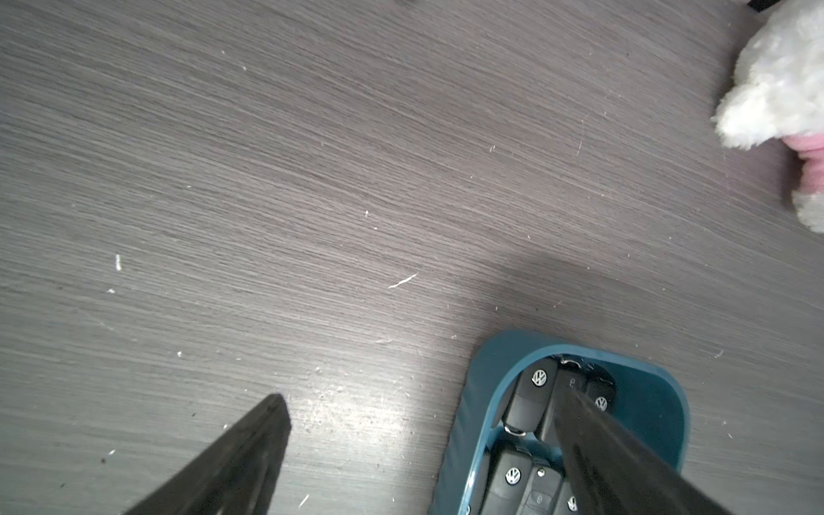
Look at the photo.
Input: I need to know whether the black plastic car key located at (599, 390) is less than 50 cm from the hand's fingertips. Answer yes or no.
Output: Yes.
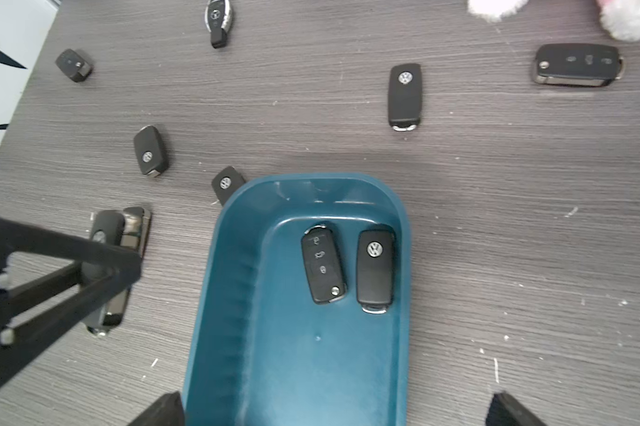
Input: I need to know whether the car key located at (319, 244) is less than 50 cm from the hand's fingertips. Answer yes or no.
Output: Yes.
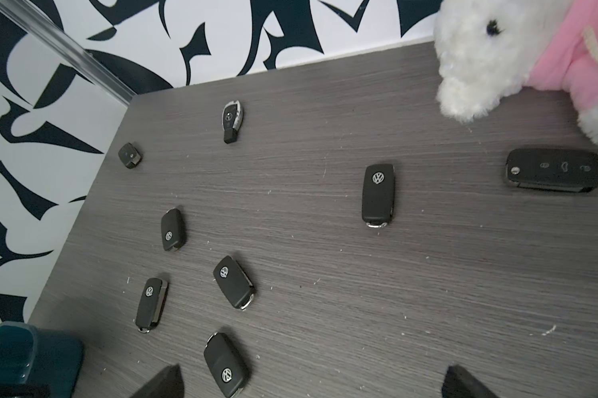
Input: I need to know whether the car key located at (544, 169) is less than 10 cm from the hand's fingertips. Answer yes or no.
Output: No.
